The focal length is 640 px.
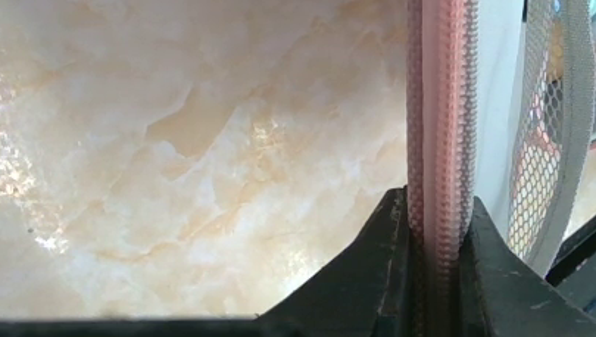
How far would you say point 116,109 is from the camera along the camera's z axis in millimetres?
290

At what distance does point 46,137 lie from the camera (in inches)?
10.98

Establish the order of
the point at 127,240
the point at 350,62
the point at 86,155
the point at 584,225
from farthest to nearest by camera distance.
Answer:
1. the point at 584,225
2. the point at 350,62
3. the point at 127,240
4. the point at 86,155

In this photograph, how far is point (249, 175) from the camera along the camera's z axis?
33.6cm

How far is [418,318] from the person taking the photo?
11.5 centimetres

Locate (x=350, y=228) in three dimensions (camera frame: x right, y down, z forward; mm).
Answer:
(33, 36, 388)

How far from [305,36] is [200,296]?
143 mm

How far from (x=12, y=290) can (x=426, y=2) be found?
0.251 m

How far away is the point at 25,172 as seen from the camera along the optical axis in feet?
0.918

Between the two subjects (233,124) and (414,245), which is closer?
(414,245)

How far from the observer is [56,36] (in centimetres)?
26.7

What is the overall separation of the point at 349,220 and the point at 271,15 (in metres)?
0.134

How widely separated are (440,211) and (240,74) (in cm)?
21.8

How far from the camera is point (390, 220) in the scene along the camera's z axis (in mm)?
123

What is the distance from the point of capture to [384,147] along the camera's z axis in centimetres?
38.1

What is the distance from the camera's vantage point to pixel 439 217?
10.9 cm

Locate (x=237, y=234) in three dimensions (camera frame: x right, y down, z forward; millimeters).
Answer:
(-29, 34, 345)

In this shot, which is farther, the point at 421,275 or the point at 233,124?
the point at 233,124

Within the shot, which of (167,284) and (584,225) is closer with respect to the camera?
(167,284)

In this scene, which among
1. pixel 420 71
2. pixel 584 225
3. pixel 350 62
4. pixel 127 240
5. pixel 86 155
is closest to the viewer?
pixel 420 71

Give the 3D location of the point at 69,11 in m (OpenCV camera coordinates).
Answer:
(-0.087, -0.062, 0.267)

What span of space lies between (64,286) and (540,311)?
0.264 metres

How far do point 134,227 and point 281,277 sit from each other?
0.304 ft
